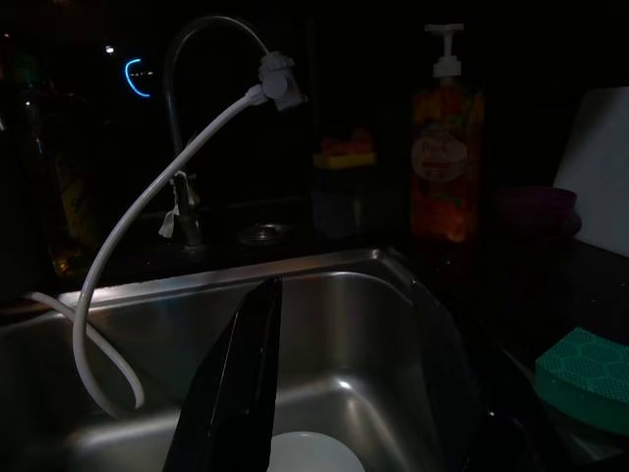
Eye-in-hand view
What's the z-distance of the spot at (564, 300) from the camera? 369 mm
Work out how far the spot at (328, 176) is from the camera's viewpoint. 548 mm
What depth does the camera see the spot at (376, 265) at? 542 mm
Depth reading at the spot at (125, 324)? 486 mm
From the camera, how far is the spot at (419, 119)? 497 mm
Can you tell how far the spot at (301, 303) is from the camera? 523 mm
